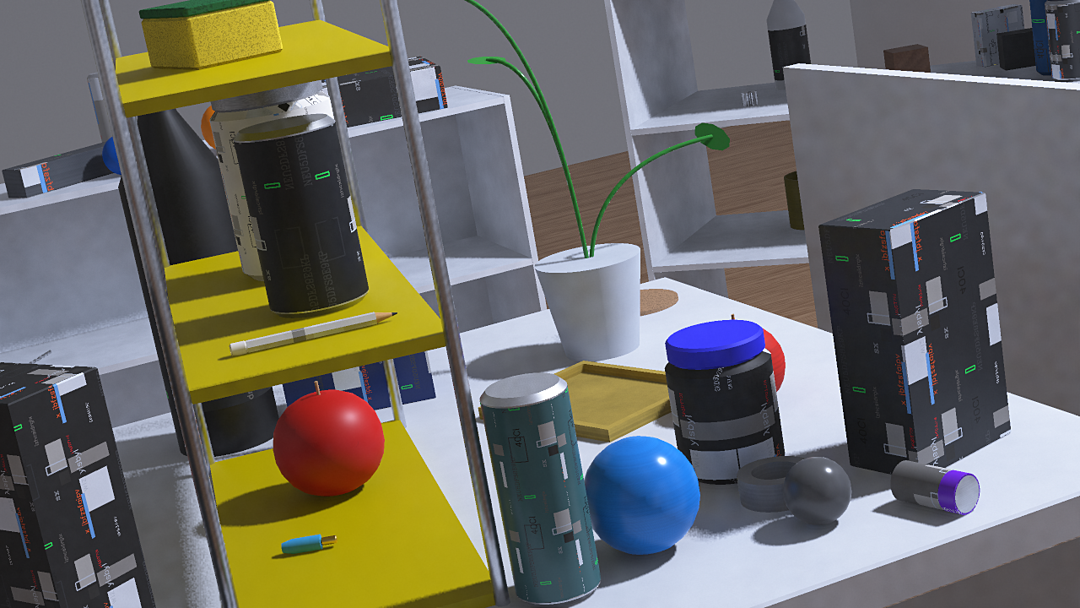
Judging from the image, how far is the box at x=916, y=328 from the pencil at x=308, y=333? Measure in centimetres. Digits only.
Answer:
38.9
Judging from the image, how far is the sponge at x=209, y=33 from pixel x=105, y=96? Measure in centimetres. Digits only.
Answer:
14.9
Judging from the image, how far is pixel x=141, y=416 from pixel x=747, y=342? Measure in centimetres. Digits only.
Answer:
165.5
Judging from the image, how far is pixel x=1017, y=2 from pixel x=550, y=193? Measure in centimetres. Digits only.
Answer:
162.9
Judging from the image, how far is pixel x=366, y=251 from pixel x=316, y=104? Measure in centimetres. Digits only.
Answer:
12.5
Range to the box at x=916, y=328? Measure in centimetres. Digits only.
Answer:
110.1
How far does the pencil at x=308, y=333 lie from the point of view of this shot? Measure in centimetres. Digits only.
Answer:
103.8
